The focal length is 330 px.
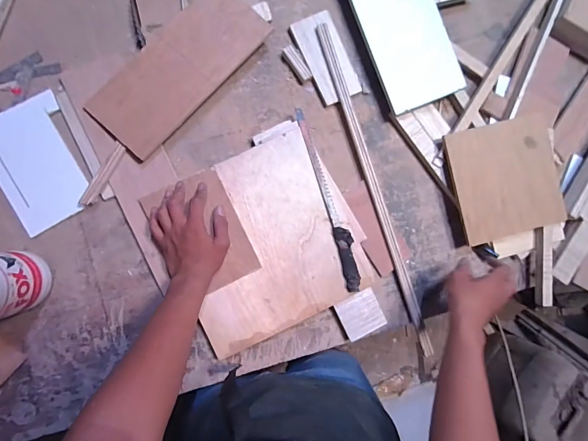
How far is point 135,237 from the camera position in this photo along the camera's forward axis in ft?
1.814

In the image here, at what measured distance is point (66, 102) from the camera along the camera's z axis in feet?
1.768

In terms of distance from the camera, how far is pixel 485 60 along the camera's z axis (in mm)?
630

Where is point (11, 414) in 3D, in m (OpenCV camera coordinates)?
(-0.469, 0.322, 0.541)

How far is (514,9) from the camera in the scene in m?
0.651

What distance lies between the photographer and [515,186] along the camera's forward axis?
58.3 cm

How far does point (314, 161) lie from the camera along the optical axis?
1.839 ft

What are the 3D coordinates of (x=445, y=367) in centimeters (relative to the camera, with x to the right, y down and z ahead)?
(20.9, 20.2, 44.9)

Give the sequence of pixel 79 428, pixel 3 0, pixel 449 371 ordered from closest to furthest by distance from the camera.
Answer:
pixel 79 428 → pixel 449 371 → pixel 3 0

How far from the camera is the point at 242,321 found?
1.815 ft

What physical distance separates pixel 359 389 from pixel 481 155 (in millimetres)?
454

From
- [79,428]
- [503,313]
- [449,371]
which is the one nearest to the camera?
[79,428]

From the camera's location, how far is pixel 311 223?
56.1 centimetres

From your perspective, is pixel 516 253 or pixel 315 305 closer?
pixel 315 305

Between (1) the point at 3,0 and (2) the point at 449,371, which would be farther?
(1) the point at 3,0

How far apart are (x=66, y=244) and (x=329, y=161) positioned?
0.475 m

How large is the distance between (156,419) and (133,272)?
305 mm

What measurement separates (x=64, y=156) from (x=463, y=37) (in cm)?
75.8

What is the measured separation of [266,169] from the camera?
1.827ft

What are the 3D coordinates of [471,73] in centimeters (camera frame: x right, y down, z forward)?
(33.5, -27.7, 61.6)

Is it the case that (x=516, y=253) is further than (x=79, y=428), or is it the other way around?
(x=516, y=253)

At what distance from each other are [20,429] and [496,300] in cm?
79.9

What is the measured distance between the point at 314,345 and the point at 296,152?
13.68 inches
